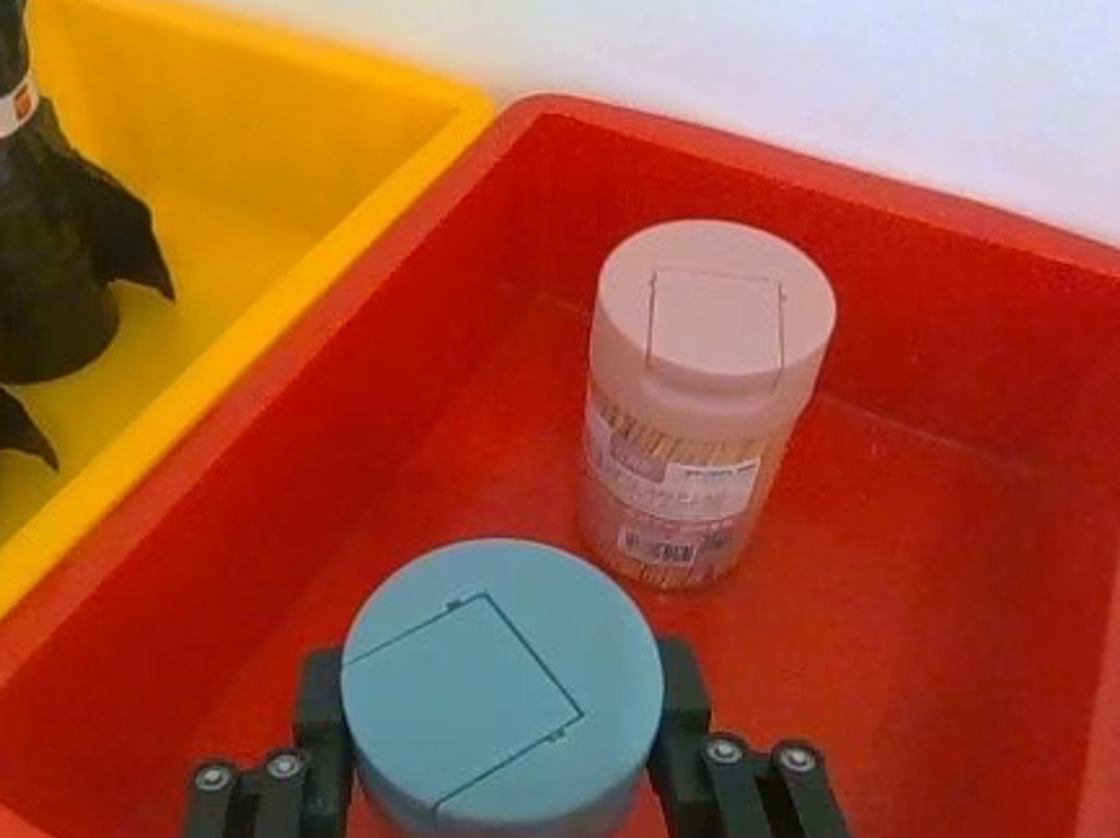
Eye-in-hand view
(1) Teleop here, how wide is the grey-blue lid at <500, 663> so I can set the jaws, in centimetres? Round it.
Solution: 5 centimetres
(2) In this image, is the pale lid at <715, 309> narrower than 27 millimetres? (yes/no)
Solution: No
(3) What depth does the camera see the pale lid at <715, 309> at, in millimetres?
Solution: 210 millimetres
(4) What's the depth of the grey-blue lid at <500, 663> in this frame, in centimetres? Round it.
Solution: 15 centimetres
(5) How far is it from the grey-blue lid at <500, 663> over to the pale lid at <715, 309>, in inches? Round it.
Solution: 4 inches
